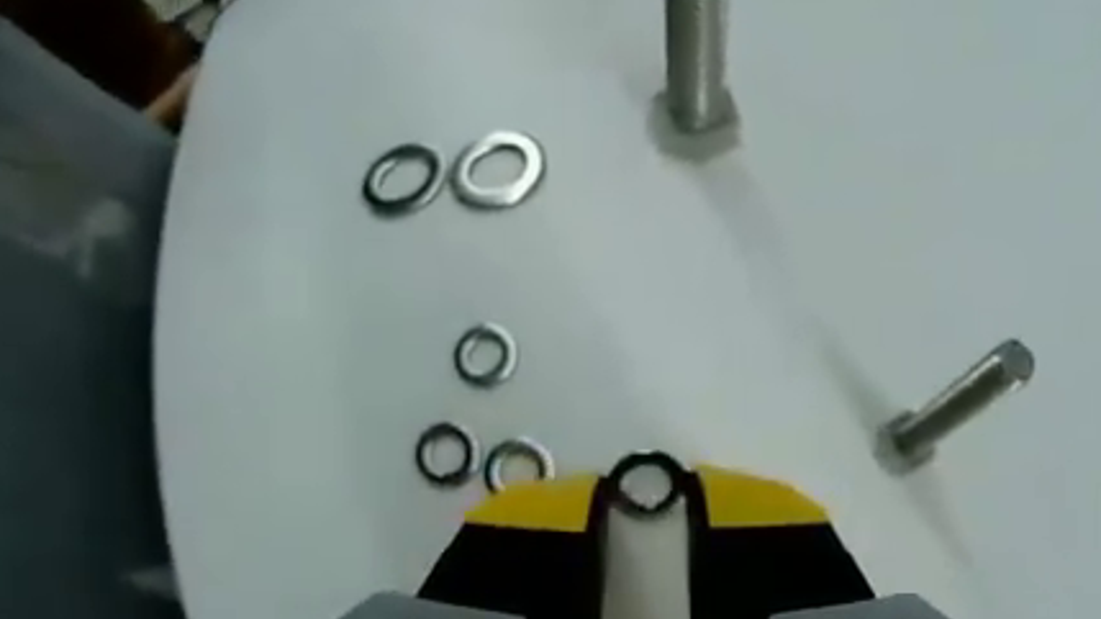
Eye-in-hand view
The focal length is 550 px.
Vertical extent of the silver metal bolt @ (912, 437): 0.06 metres.
